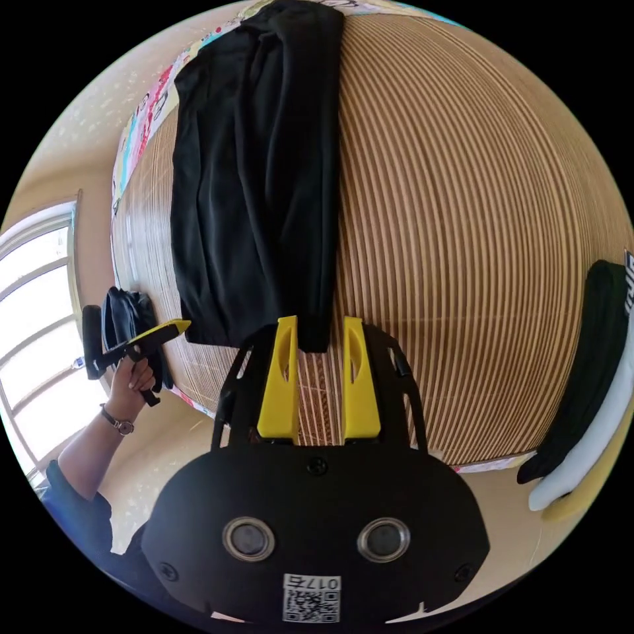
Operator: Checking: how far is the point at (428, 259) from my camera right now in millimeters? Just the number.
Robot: 109
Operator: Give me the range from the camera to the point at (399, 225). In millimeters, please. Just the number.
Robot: 110
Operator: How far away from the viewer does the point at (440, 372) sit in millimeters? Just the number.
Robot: 127
